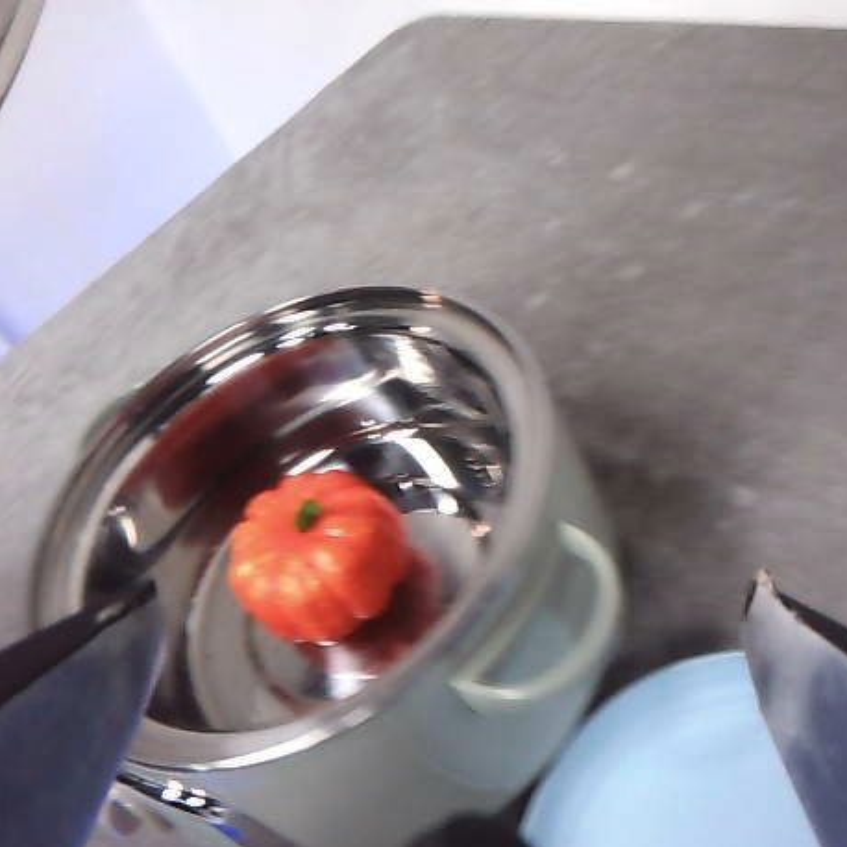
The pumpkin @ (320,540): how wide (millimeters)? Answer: 78 millimeters
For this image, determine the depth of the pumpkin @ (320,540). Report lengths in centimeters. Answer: 36.6 centimeters
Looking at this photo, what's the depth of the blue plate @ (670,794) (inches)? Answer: 13.7 inches
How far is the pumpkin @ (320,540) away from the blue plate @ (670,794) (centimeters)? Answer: 18.2 centimeters
